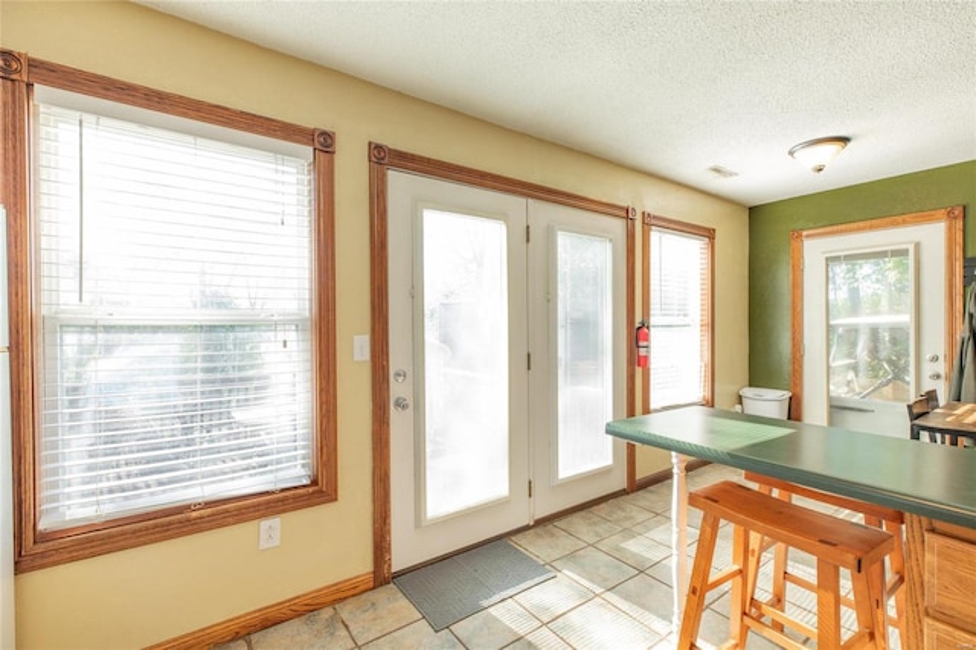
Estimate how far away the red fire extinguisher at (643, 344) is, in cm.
342.2
